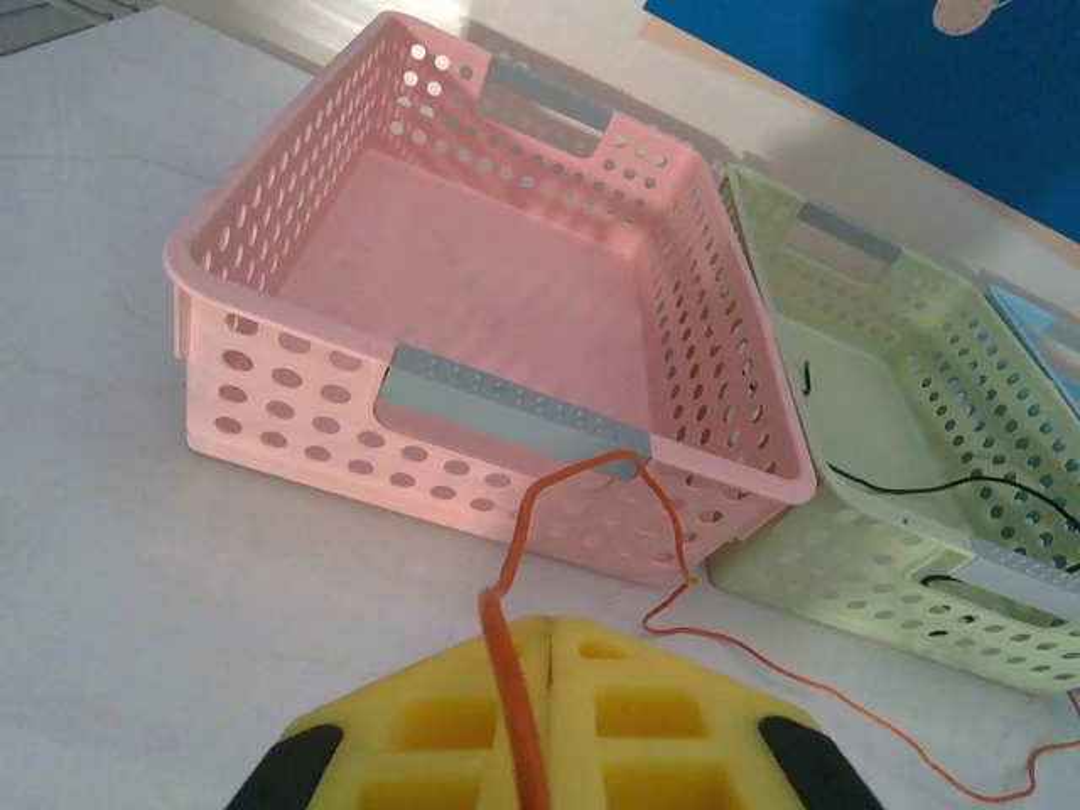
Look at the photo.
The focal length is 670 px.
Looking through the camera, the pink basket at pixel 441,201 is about 16.0 inches away.
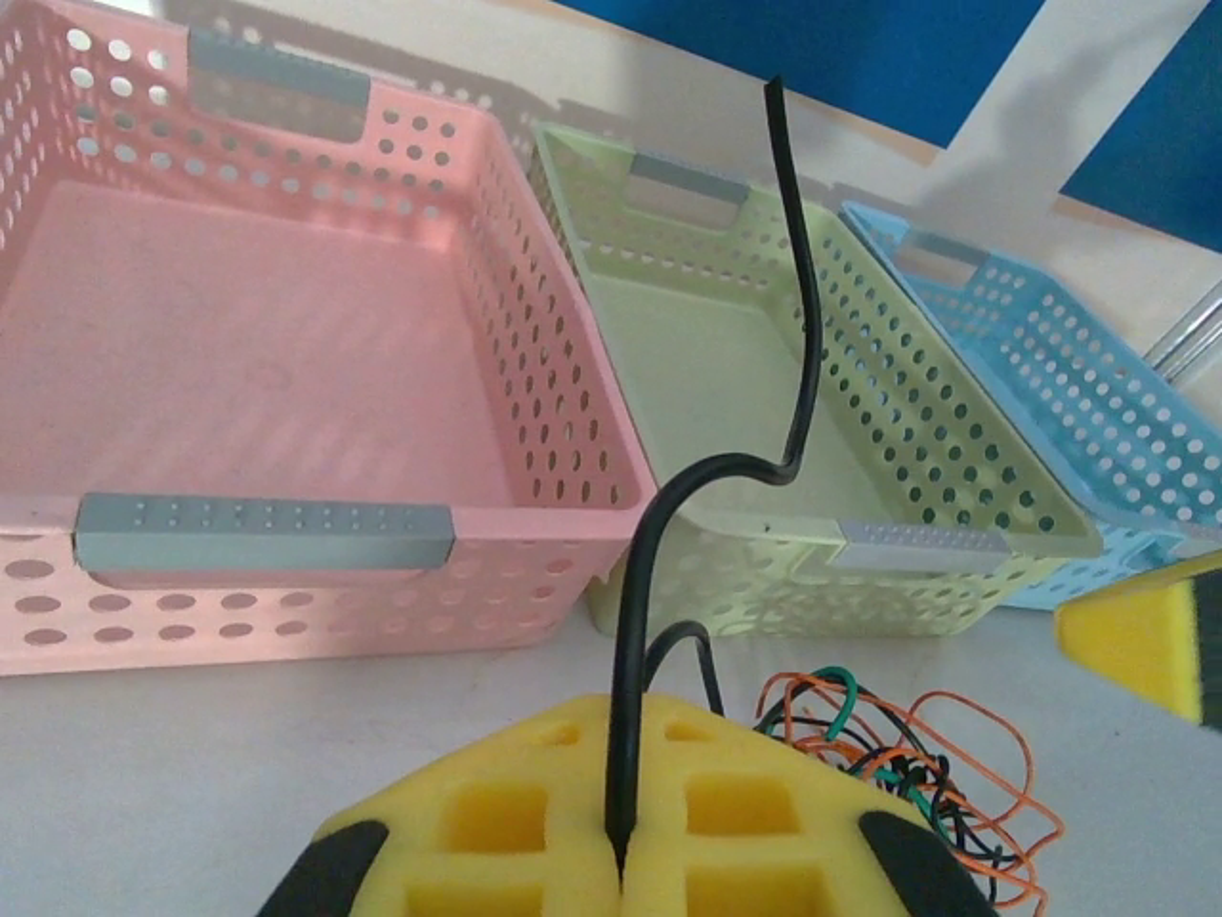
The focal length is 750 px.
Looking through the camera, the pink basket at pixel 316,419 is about 12.0 inches away.
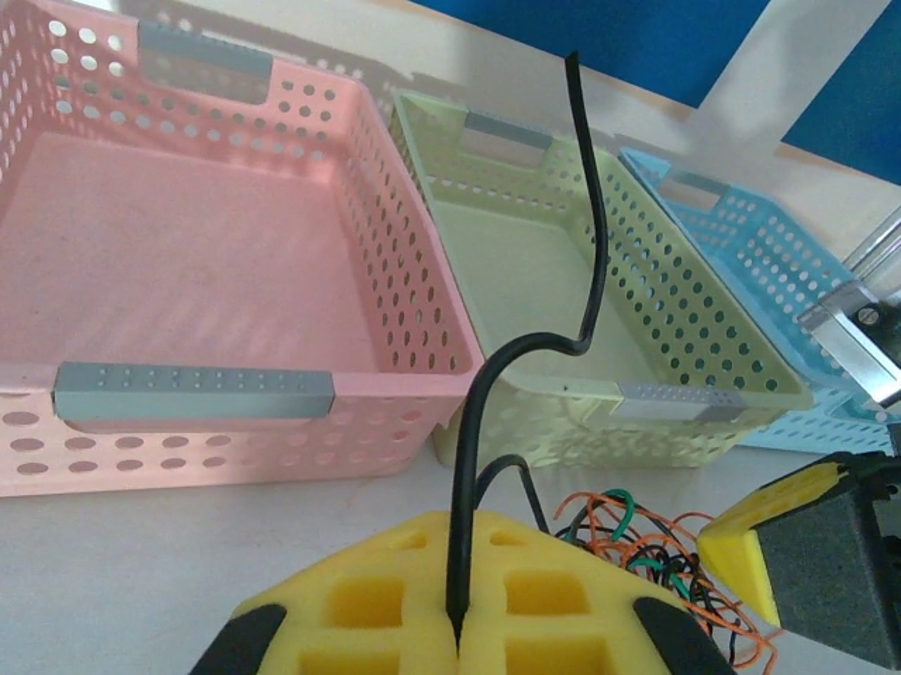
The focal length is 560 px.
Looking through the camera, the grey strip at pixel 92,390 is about 6.0 inches away.
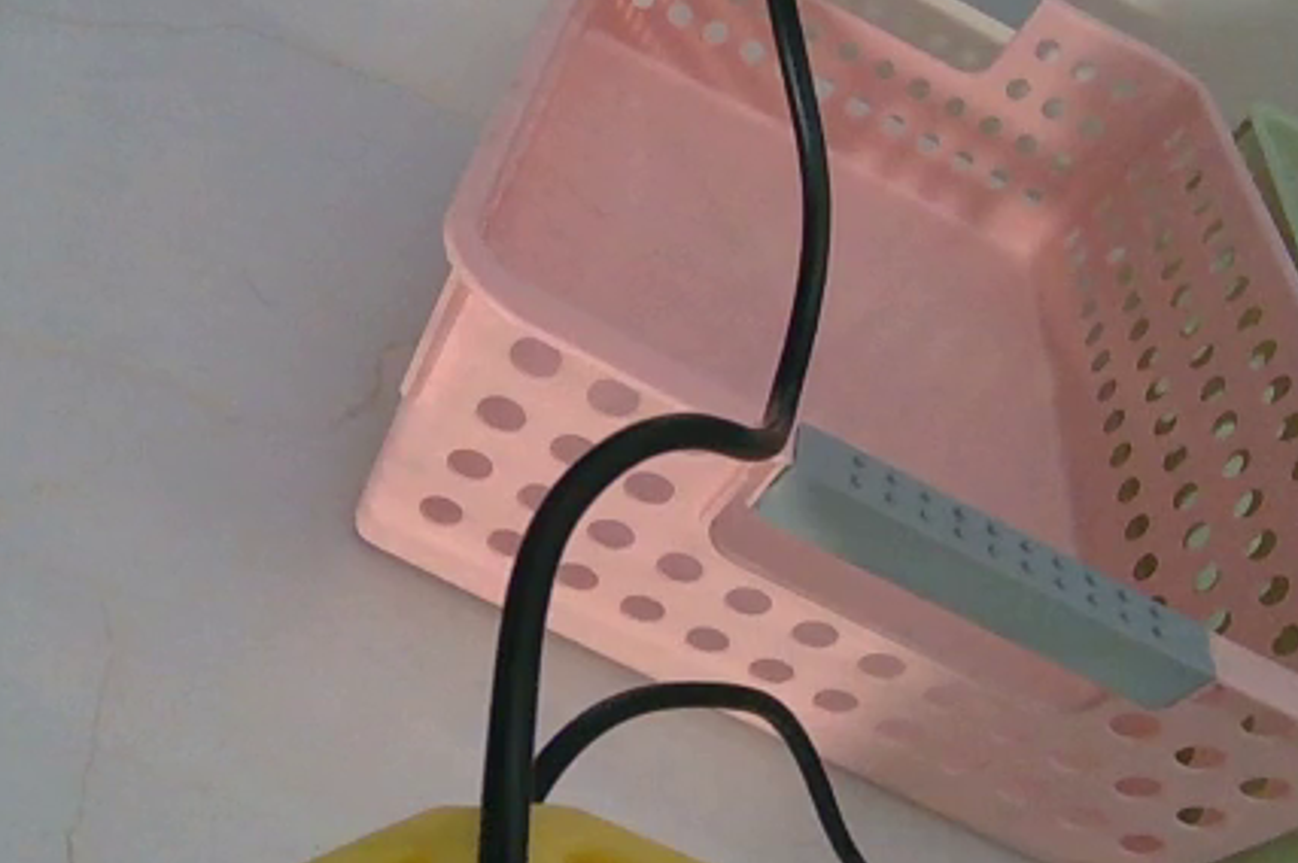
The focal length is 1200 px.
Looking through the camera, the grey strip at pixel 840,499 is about 7.3 inches away.
